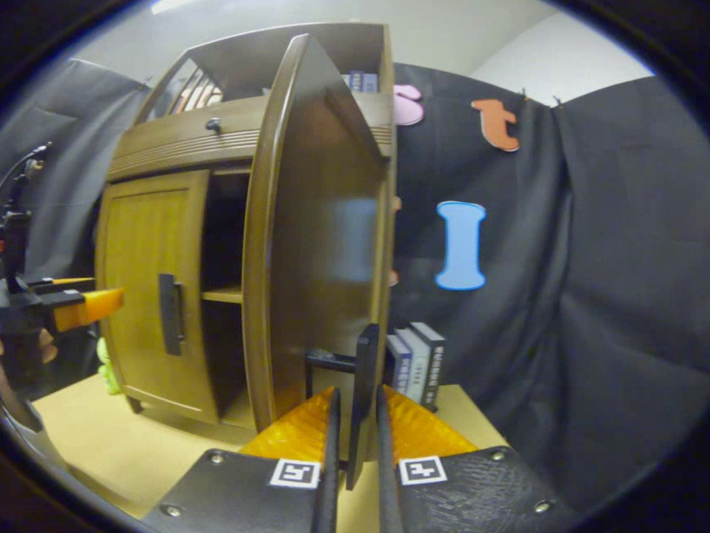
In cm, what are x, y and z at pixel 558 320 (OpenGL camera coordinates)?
(73.0, -20.6, -72.3)

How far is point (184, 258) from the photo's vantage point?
0.36 meters

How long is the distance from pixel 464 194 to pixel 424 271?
313mm

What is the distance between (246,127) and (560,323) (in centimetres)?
108.8

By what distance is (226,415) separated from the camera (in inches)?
15.48

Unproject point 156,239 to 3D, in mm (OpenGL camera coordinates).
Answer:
(-338, 57, -357)

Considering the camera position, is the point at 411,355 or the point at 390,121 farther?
the point at 411,355

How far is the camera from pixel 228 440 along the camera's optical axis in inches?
16.27

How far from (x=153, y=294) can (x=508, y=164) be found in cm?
108.0

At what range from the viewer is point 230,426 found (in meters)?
0.38

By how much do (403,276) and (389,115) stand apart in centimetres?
53.3

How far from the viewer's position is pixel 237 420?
389 millimetres

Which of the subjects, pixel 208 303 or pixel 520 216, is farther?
pixel 520 216

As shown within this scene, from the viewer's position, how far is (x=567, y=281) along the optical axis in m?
0.71

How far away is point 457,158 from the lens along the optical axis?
29.94 inches

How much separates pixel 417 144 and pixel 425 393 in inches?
32.08

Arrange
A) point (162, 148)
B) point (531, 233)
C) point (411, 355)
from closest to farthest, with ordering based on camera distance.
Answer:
point (162, 148) < point (411, 355) < point (531, 233)

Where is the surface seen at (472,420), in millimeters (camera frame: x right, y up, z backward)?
(314, -458, -541)

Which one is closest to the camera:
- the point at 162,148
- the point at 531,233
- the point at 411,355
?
the point at 162,148

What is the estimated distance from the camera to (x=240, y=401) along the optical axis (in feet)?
1.48

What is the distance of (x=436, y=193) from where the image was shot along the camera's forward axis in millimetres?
768

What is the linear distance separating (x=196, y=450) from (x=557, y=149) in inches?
60.50

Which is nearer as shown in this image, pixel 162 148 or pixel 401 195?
pixel 162 148
